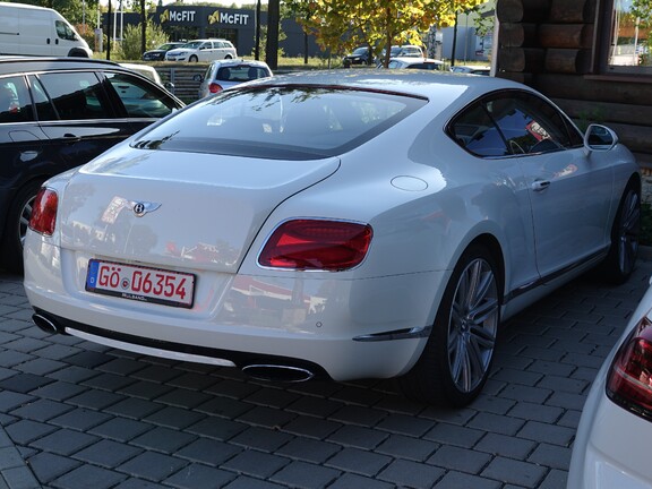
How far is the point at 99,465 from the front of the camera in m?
4.08

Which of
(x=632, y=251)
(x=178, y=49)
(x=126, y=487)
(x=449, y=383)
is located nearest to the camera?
(x=126, y=487)

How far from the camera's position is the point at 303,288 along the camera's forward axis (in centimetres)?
399

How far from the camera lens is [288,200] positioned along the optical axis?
4.14m

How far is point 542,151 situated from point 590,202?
27.9 inches

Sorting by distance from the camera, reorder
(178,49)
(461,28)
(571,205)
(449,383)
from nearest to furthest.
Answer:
(449,383) < (571,205) < (178,49) < (461,28)

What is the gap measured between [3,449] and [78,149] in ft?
12.9

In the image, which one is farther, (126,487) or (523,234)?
(523,234)

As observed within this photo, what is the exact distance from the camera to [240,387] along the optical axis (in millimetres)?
5030

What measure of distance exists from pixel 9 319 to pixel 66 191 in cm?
199

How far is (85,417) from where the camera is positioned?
4610 millimetres

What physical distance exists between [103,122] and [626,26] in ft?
20.4

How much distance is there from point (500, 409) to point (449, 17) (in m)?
10.8

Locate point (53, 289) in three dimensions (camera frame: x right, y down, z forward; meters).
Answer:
(-1.22, 0.20, 4.55)

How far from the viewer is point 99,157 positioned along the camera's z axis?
4914mm

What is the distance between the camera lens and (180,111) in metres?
5.54

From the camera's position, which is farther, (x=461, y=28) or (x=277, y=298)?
(x=461, y=28)

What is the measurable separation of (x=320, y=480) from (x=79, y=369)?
73.2 inches

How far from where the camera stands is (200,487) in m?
3.89

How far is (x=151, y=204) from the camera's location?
424 centimetres

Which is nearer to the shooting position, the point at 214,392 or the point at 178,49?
the point at 214,392

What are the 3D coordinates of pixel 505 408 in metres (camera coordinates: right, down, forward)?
(0.85, 0.78, 4.83)

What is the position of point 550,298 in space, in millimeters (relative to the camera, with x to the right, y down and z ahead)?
(1568, 375, 7080)
